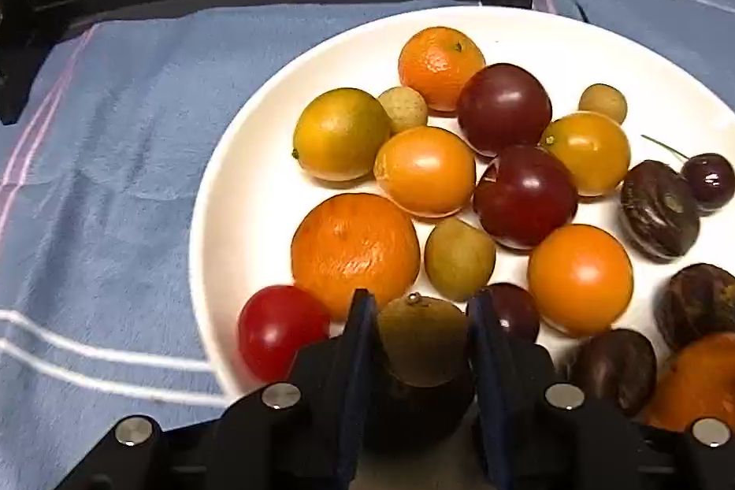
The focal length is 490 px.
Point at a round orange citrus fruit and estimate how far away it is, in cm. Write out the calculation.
Position in the image: (353, 242)
Endpoints: (292, 272), (415, 232)
Apparent size = √((415 - 292)² + (272 - 232)²) = 129 px
Real size ≈ 4.2 cm
Depth = focal length × real size / apparent size = 490 × 4.2 / 129 = 16.0 cm
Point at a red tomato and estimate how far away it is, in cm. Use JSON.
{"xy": [278, 321], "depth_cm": 12.9}
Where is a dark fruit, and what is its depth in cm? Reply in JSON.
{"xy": [659, 206], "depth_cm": 17.5}
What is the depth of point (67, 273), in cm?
16.8
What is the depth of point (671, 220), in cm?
17.4
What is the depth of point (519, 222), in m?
0.168
